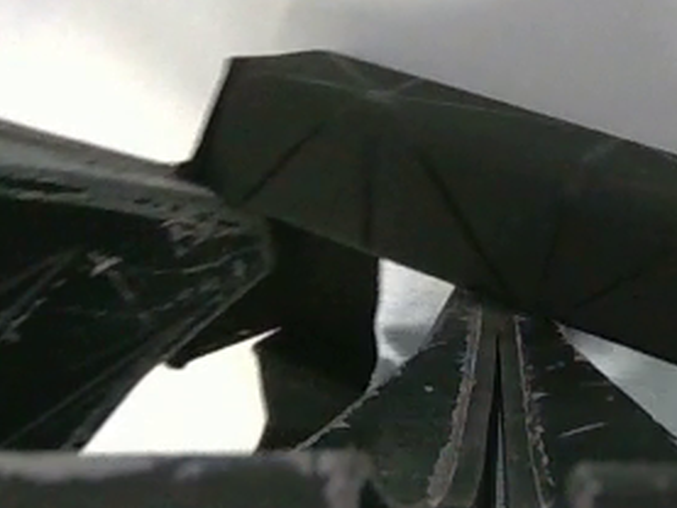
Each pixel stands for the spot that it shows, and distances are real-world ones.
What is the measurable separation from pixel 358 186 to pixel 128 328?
3.6 cm

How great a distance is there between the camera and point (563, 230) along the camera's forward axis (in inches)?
4.54

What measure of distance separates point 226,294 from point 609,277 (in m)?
0.062

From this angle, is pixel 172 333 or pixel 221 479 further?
pixel 172 333

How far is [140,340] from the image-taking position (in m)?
0.138

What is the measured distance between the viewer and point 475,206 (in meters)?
0.122

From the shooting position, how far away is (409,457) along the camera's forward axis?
80 millimetres

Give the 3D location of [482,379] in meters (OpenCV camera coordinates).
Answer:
(0.015, 0.013, 0.099)

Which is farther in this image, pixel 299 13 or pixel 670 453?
pixel 299 13

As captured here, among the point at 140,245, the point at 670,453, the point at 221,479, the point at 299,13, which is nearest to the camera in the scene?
the point at 221,479

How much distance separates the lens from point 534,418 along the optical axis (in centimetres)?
8.8

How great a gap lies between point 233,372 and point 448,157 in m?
0.082

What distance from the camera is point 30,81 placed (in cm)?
20.6

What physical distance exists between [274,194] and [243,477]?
107 mm

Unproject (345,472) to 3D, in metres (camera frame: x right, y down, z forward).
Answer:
(0.000, 0.008, 0.037)

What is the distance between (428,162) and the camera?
0.125 m

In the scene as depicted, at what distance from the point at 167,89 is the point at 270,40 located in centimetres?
2.6

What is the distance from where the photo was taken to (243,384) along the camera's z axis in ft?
0.620

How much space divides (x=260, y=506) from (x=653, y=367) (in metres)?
0.108

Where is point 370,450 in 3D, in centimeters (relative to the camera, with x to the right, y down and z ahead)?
(0.3, 1.6, 8.2)

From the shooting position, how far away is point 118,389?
0.137 m

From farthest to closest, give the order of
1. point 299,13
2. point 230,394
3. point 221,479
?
point 230,394, point 299,13, point 221,479
